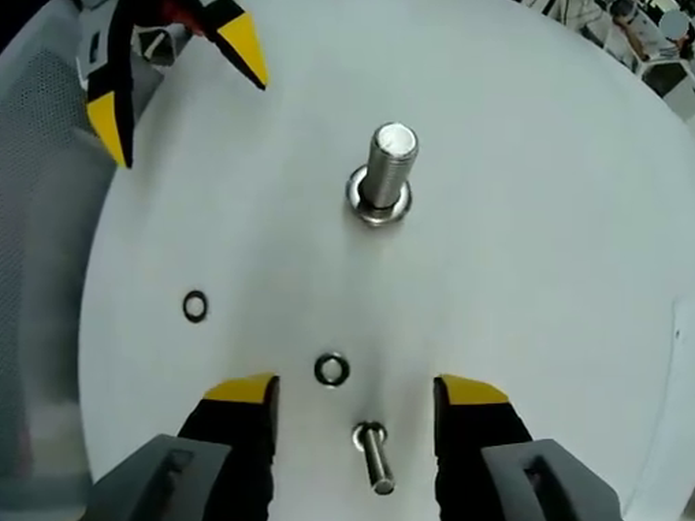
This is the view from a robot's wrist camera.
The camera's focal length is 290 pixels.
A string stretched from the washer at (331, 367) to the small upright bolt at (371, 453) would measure 5 centimetres.
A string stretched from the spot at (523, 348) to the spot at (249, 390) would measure 16 centimetres.
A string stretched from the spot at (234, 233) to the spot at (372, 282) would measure 9 centimetres.
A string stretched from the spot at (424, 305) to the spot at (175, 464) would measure 14 centimetres.
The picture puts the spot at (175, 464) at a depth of 5 centimetres.
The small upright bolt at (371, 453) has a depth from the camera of 11 centimetres.
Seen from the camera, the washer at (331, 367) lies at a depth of 15 centimetres.
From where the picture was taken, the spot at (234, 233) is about 16 centimetres away.
